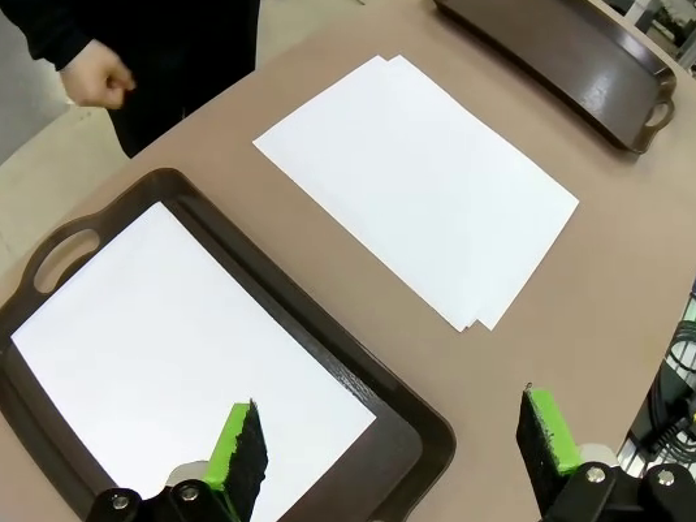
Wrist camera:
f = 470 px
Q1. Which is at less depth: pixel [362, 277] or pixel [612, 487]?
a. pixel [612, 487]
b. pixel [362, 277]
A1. a.

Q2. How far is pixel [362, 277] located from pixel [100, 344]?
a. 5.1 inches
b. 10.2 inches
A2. b.

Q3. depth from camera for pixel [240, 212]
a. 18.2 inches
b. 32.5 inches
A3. a.

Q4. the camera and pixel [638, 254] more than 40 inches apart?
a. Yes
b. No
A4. b.

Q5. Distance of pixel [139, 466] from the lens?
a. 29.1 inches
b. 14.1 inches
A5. b.

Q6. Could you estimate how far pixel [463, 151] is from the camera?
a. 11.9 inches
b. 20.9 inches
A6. b.

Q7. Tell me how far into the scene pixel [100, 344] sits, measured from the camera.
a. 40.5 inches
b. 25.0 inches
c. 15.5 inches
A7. c.

